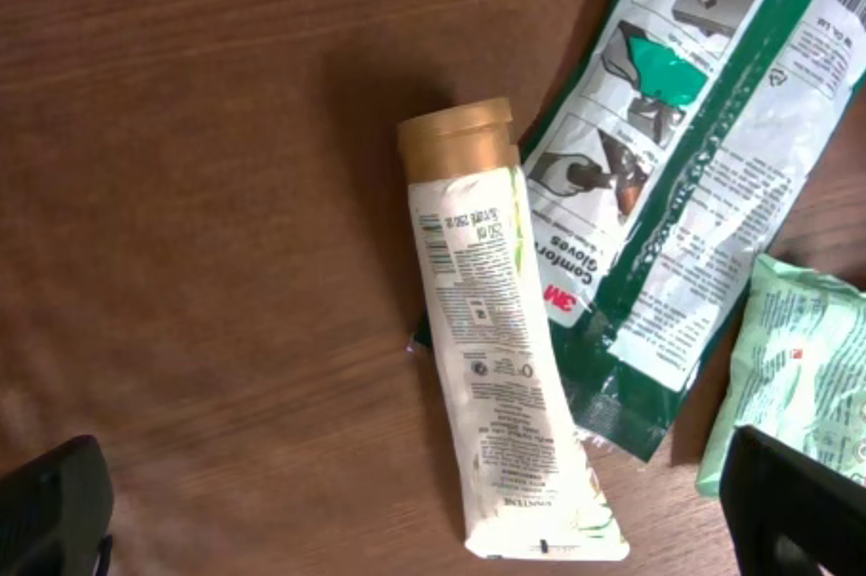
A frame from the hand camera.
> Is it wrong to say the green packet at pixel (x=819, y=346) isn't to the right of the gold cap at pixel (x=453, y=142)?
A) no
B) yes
B
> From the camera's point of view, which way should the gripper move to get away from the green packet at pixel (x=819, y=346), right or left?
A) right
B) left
B
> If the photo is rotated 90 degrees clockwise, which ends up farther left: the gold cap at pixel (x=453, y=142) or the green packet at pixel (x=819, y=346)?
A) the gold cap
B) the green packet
B
